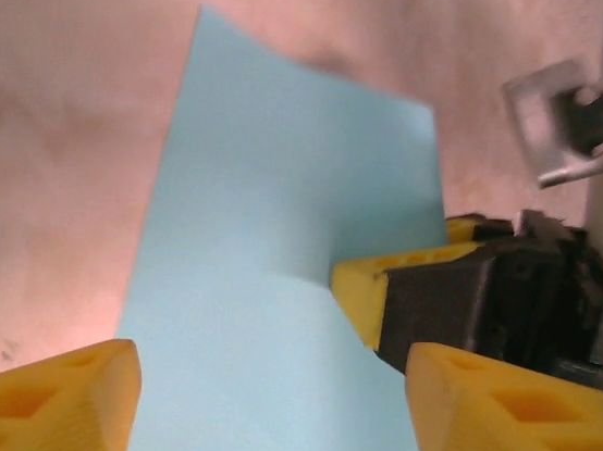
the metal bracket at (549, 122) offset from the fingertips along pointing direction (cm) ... 7
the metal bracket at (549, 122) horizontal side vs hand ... right
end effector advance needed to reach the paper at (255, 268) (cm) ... 8
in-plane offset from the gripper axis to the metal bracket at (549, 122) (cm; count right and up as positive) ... (9, 4)
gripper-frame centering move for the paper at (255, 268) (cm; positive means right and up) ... (-1, -3)
